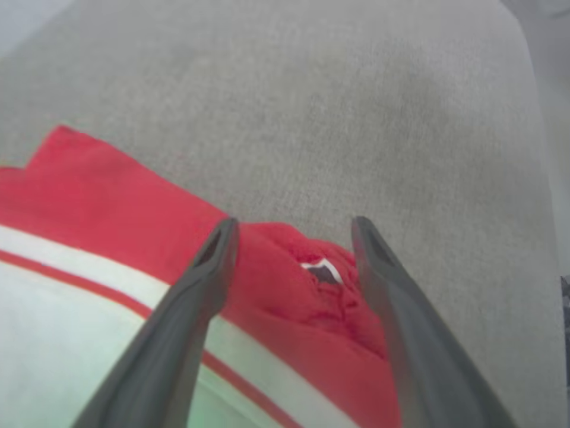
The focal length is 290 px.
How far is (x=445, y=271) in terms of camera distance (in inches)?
6.17

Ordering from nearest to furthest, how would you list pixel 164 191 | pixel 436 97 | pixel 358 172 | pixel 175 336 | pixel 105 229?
pixel 175 336, pixel 105 229, pixel 164 191, pixel 358 172, pixel 436 97

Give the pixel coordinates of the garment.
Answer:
(295,296)

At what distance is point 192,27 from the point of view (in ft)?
0.804

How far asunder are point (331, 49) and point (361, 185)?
0.446 feet

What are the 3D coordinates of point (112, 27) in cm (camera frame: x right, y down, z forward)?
(-14.8, -16.0, 24.8)

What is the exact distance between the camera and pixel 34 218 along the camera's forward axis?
13.5cm

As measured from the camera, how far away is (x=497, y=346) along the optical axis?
14.2 centimetres

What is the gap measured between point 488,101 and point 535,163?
0.063 m

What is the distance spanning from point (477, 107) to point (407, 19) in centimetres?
12.0

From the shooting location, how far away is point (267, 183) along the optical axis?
0.562ft

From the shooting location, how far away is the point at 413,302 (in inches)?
2.73

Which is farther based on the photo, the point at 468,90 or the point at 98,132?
the point at 468,90

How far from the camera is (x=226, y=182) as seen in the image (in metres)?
0.170

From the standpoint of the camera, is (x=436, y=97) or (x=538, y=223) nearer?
(x=538, y=223)

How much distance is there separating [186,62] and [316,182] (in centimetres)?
14.1

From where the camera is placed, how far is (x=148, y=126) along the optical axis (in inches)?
7.40

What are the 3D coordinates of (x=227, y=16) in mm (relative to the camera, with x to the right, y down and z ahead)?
(-51, -175, 254)
